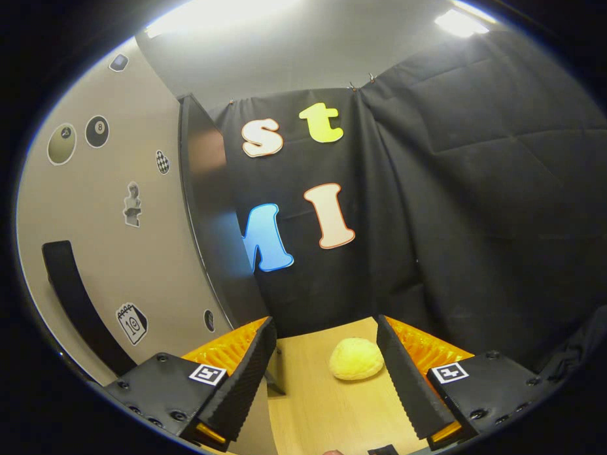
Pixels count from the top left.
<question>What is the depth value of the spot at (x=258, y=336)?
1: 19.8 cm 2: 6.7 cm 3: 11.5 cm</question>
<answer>3: 11.5 cm</answer>
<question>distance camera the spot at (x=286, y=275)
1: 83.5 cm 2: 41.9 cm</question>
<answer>1: 83.5 cm</answer>
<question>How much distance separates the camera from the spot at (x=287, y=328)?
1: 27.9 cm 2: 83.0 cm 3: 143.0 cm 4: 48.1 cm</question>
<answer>2: 83.0 cm</answer>
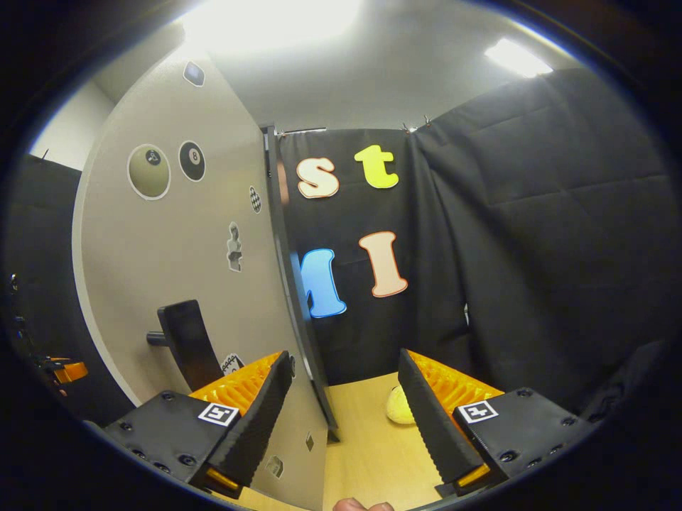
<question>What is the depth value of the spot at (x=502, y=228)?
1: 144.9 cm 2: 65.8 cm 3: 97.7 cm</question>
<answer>2: 65.8 cm</answer>
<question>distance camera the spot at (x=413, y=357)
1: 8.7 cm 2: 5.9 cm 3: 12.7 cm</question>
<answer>3: 12.7 cm</answer>
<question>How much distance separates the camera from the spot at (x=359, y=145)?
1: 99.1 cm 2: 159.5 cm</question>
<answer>1: 99.1 cm</answer>
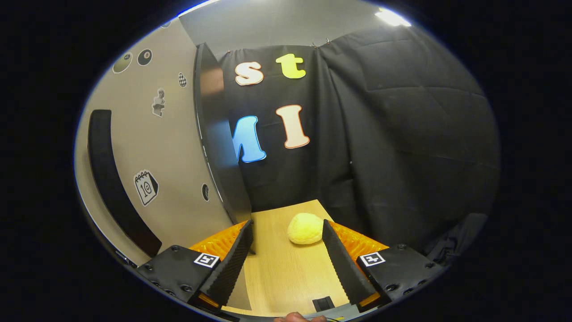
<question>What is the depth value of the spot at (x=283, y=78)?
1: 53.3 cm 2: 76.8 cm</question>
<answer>2: 76.8 cm</answer>
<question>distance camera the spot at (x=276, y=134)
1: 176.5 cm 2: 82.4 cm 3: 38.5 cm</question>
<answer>2: 82.4 cm</answer>
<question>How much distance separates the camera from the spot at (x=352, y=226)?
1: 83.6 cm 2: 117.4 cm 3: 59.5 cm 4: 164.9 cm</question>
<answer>1: 83.6 cm</answer>
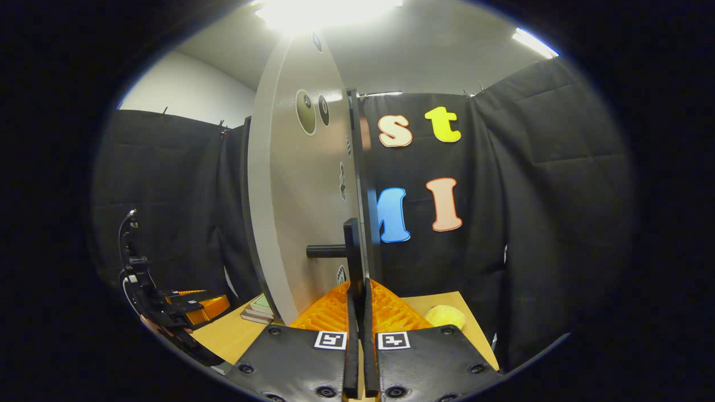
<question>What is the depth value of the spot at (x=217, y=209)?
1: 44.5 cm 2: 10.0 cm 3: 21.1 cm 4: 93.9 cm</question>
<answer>4: 93.9 cm</answer>
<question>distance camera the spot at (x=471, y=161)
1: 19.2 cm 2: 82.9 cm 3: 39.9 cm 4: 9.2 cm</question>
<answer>2: 82.9 cm</answer>
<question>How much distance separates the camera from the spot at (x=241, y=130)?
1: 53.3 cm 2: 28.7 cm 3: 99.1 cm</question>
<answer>3: 99.1 cm</answer>
